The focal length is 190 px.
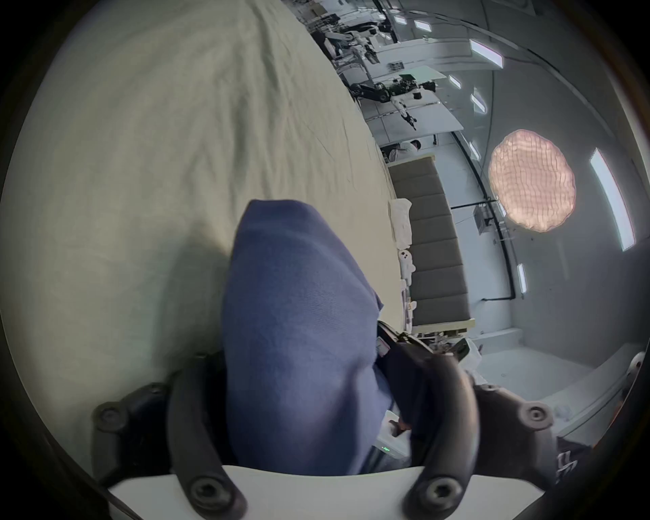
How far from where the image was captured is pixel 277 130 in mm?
131

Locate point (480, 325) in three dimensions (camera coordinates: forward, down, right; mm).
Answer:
(4908, 2210, 5286)

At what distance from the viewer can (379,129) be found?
2.69 m

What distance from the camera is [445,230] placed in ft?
3.30

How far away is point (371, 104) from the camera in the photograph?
9.785ft

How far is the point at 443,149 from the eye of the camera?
6287 mm

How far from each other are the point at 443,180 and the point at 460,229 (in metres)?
1.98

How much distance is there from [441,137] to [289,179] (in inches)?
389.44

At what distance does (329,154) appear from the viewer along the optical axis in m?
0.23

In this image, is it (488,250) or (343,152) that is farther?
(488,250)

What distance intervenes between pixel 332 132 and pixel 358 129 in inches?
13.61

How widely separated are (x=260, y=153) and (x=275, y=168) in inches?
0.67

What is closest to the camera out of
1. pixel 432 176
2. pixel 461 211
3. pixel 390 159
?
pixel 432 176

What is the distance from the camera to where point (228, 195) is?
87 mm

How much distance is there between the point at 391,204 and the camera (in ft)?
2.65

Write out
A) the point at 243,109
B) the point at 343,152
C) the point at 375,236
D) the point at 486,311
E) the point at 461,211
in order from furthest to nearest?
the point at 461,211 > the point at 486,311 > the point at 375,236 > the point at 343,152 > the point at 243,109

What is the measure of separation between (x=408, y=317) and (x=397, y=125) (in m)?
3.12

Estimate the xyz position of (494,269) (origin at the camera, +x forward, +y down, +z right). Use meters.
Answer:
(4.971, 0.331, 5.904)

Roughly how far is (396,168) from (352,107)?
0.83 meters

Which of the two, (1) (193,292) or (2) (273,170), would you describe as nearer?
(1) (193,292)

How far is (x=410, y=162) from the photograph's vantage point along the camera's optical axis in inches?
46.94

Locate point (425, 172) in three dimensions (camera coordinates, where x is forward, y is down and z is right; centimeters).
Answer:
(112.2, -60.9, 69.4)

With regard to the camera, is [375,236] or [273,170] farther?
[375,236]
